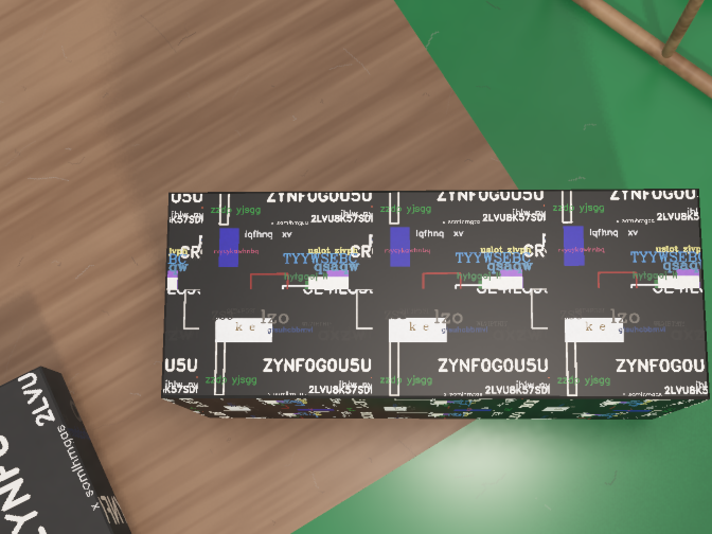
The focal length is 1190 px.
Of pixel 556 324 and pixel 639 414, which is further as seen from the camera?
pixel 639 414

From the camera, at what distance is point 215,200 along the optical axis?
364mm

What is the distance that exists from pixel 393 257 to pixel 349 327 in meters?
0.025

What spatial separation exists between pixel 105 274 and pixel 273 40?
0.112 metres

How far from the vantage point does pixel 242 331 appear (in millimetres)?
356

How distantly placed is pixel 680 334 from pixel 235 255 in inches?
5.27

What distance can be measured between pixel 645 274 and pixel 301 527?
16.0cm

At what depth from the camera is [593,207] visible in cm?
35.8

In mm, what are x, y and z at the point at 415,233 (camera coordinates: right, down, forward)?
(18, -10, 359)

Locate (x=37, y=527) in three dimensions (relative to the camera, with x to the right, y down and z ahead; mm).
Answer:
(-109, 89, 408)

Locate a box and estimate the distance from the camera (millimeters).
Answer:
[435, 304], 354 millimeters

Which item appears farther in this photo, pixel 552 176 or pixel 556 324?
pixel 552 176

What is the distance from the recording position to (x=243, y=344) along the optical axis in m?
0.355

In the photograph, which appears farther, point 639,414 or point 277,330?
point 639,414

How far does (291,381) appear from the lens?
0.352 meters

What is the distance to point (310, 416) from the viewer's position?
0.428 m

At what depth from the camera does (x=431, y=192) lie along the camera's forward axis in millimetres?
361

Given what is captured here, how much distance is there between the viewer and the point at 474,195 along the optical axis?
360mm
